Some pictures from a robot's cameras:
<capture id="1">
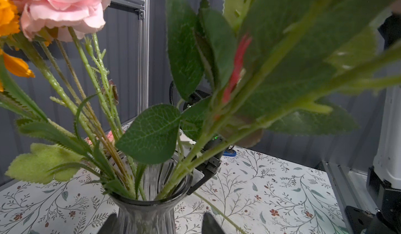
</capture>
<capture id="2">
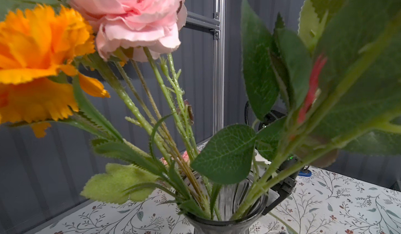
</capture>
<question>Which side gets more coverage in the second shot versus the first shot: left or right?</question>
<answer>left</answer>
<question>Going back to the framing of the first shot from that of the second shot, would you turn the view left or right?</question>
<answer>right</answer>
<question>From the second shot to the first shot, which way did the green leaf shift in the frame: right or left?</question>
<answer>left</answer>
